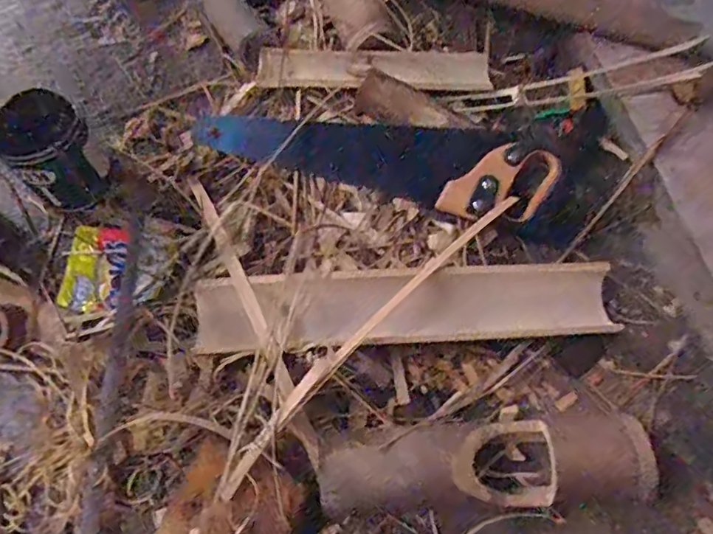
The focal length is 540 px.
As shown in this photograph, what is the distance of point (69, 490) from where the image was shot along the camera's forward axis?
53.0cm

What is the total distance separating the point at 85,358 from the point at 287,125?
36.0 cm

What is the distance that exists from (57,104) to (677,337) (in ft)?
2.416

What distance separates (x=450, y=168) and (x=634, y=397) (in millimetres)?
318

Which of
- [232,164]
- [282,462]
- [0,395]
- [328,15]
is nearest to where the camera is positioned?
[282,462]

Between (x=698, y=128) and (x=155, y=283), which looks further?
(x=698, y=128)

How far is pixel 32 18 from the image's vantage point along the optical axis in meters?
0.795

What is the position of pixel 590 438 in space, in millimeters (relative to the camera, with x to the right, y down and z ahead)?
(242, 178, 563)

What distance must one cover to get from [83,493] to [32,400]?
12.0cm

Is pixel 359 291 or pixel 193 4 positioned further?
pixel 193 4

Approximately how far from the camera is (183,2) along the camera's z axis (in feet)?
2.691

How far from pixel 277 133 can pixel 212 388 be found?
332mm

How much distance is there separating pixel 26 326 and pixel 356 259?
1.201 ft

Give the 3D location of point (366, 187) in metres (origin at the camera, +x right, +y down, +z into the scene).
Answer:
(0.012, -0.095, 0.652)

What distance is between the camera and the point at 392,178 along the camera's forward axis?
0.656 meters

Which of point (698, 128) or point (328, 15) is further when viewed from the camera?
point (328, 15)

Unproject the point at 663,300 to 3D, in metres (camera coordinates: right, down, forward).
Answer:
(0.350, 0.038, 0.618)

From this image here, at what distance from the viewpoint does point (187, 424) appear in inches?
20.47

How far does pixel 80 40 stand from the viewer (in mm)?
795

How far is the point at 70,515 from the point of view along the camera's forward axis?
523mm

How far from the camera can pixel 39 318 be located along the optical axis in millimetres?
596

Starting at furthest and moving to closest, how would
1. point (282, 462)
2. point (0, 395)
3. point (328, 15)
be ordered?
point (328, 15), point (0, 395), point (282, 462)

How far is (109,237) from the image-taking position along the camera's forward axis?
63.0 centimetres
